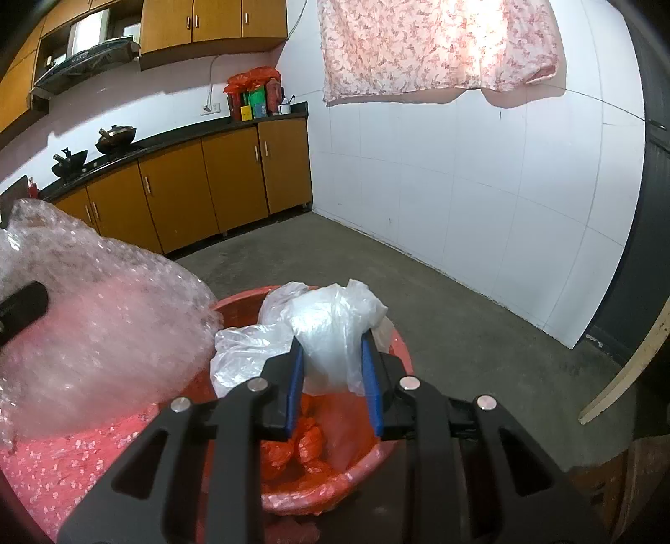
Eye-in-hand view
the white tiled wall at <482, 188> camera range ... 0.87 m
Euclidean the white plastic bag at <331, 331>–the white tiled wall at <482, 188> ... 1.03 m
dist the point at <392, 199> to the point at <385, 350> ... 1.29 m
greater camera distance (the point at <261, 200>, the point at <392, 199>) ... the point at <261, 200>
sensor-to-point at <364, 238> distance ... 1.58 m
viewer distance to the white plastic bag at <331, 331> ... 0.11 m
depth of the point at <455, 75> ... 0.69 m
